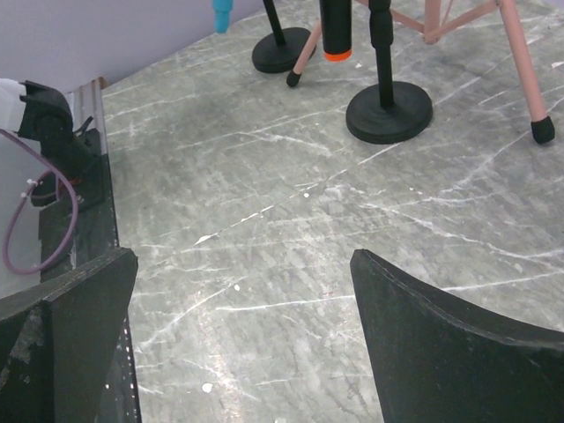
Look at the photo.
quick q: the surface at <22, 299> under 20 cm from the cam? Yes
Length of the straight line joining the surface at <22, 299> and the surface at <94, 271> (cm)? 2.3 cm
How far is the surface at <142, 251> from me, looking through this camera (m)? 0.493 m
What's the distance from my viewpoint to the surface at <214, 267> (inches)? 17.7 in
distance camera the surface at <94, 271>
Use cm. 11.1 cm
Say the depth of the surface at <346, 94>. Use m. 0.574 m
